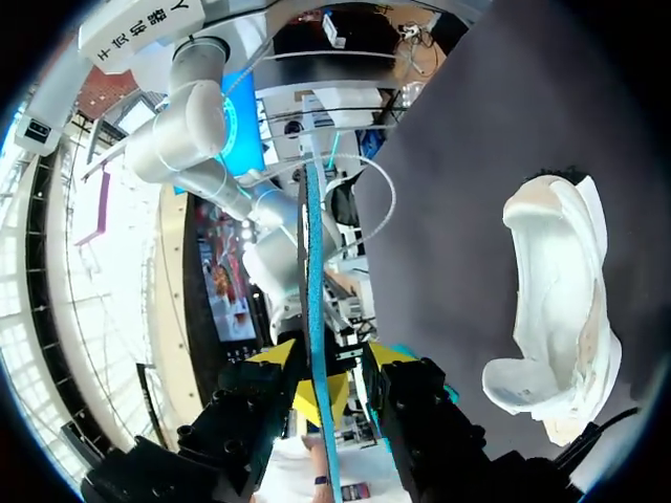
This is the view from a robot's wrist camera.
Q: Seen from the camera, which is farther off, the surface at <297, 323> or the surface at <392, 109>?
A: The surface at <392, 109>.
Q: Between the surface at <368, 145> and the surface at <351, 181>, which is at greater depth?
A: The surface at <368, 145>.
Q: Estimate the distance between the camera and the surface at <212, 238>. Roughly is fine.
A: Roughly 19 feet.
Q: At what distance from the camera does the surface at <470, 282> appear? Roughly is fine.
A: Roughly 1 foot.
